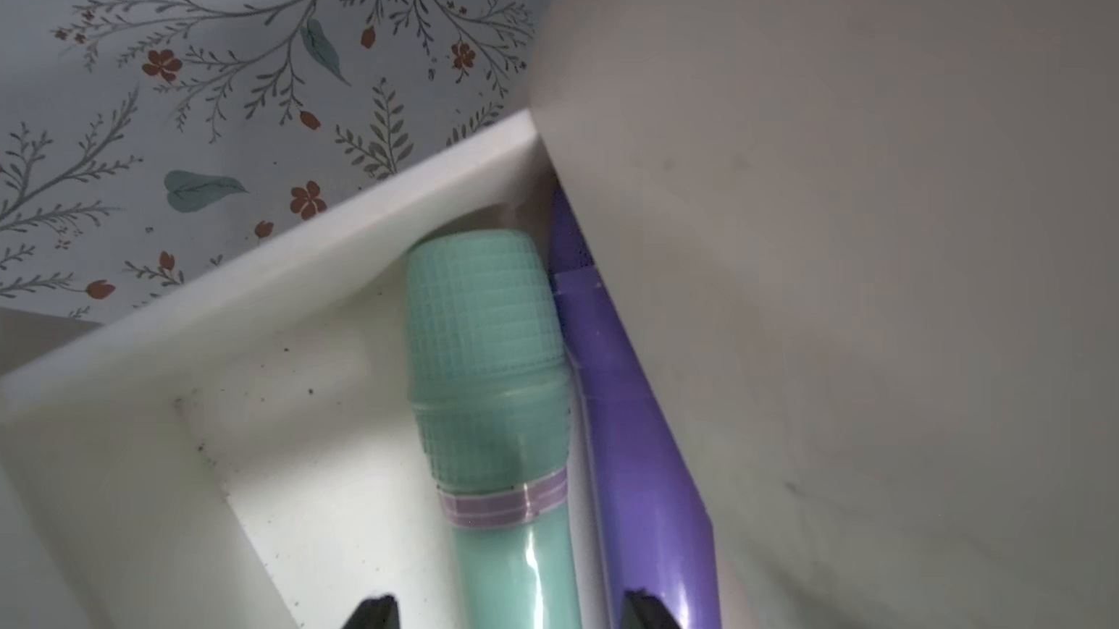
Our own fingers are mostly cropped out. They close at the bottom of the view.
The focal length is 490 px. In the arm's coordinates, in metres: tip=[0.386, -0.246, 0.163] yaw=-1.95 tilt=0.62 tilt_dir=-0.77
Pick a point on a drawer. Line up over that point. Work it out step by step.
Drawer: pixel (275, 266)
Going straight down, the gripper lands at: (470, 565)
Gap right in the picture ~ -0.042 m
Gap up in the picture ~ 0.062 m
Picture right, in the arm's axes = (cos(yaw), sin(yaw)) = (cos(-1.95), sin(-1.95)) = (-0.370, -0.929)
Picture up, in the arm's axes = (-sin(yaw), cos(yaw)) = (0.929, -0.370)
Move = gap right * picture right + gap up * picture up = -0.042 * (-0.370, -0.929) + 0.062 * (0.929, -0.370) = (0.073, 0.016) m
Target = tip + move = (0.386, -0.246) + (0.073, 0.016) = (0.459, -0.230) m
Distance to move = sqrt(0.073**2 + 0.016**2) = 0.075 m
Lined up before moving (within 0.02 m)? 0.075 >= 0.02, so no
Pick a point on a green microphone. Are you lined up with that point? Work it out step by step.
Green microphone: pixel (487, 364)
Going straight down, the gripper lands at: (470, 565)
Gap right in the picture ~ 0.002 m
Gap up in the picture ~ 0.048 m
Picture right, in the arm's axes = (cos(yaw), sin(yaw)) = (cos(-1.95), sin(-1.95)) = (-0.370, -0.929)
Picture up, in the arm's axes = (-sin(yaw), cos(yaw)) = (0.929, -0.370)
Move = gap right * picture right + gap up * picture up = 0.002 * (-0.370, -0.929) + 0.048 * (0.929, -0.370) = (0.044, -0.020) m
Target = tip + move = (0.386, -0.246) + (0.044, -0.020) = (0.430, -0.266) m
Distance to move = sqrt(0.044**2 + (-0.020)**2) = 0.048 m
Lined up (within 0.02 m)? 0.048 >= 0.02, so no
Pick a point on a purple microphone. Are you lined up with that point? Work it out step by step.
Purple microphone: pixel (629, 453)
Going straight down, the gripper lands at: (470, 565)
Gap right in the picture ~ 0.042 m
Gap up in the picture ~ 0.026 m
Picture right, in the arm's axes = (cos(yaw), sin(yaw)) = (cos(-1.95), sin(-1.95)) = (-0.370, -0.929)
Picture up, in the arm's axes = (-sin(yaw), cos(yaw)) = (0.929, -0.370)
Move = gap right * picture right + gap up * picture up = 0.042 * (-0.370, -0.929) + 0.026 * (0.929, -0.370) = (0.009, -0.049) m
Target = tip + move = (0.386, -0.246) + (0.009, -0.049) = (0.395, -0.295) m
Distance to move = sqrt(0.009**2 + (-0.049)**2) = 0.050 m
Lined up (within 0.02 m)? 0.050 >= 0.02, so no
